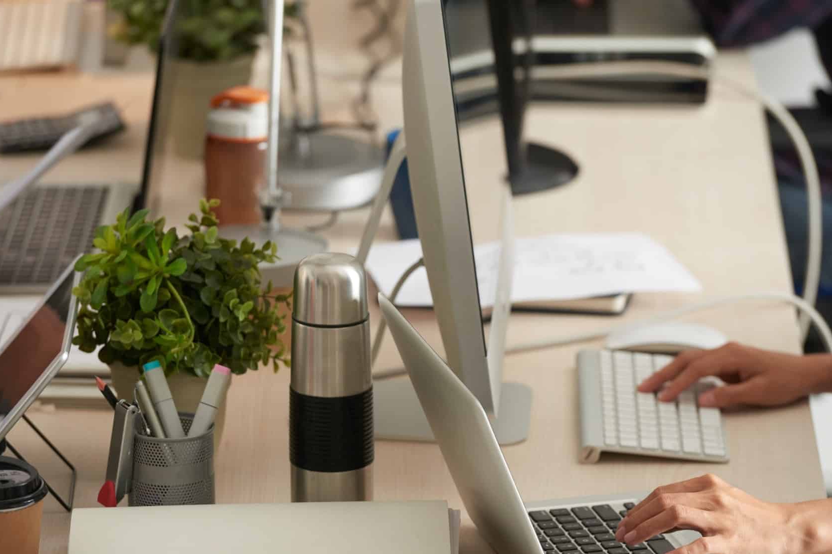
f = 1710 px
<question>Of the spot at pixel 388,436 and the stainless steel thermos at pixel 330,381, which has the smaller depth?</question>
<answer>The stainless steel thermos at pixel 330,381 is closer to the camera.</answer>
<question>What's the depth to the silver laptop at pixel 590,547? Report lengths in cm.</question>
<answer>Estimated at 148.9 centimeters.</answer>
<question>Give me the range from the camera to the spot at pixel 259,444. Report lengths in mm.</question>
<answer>Around 1707 millimeters.</answer>
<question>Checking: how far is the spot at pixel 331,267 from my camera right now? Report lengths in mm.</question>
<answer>1435 millimeters.</answer>
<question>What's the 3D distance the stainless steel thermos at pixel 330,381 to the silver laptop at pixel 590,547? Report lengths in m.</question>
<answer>About 0.270 meters, straight-line.</answer>
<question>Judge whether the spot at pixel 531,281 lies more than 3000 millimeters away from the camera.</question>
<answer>Nope.</answer>
